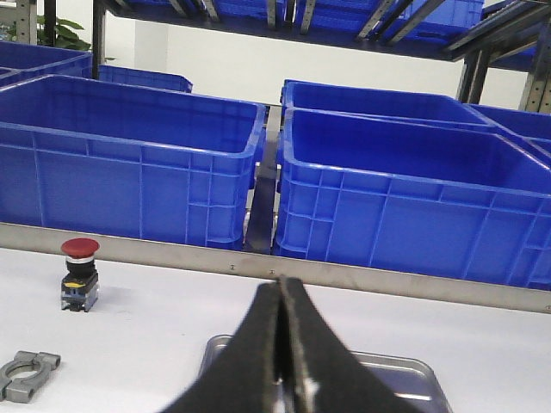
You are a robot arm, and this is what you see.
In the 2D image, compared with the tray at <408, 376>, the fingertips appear higher.
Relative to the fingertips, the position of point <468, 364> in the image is lower.
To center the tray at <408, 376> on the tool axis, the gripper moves 134 mm right and 254 mm down.
